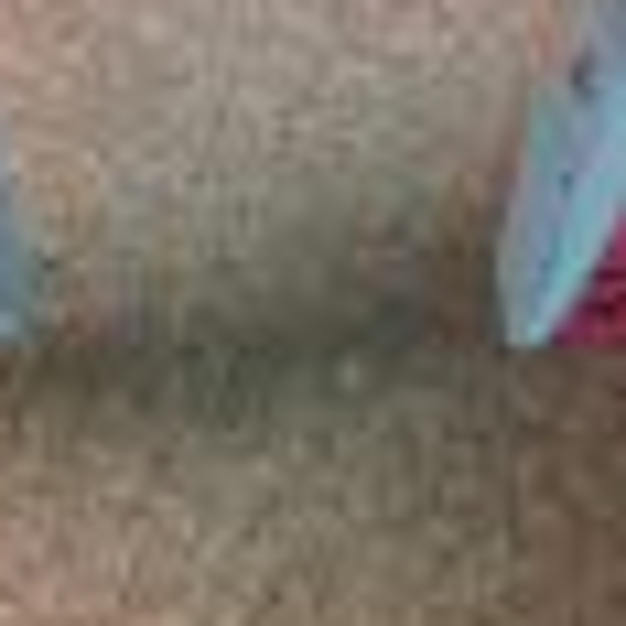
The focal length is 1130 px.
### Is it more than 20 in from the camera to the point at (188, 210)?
no

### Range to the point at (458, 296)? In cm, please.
~21.8 cm

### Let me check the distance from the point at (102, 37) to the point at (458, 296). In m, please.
~0.102 m

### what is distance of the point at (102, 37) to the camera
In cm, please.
~25.3 cm

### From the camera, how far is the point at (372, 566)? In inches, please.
~7.5 in

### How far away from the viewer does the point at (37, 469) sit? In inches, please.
~7.9 in

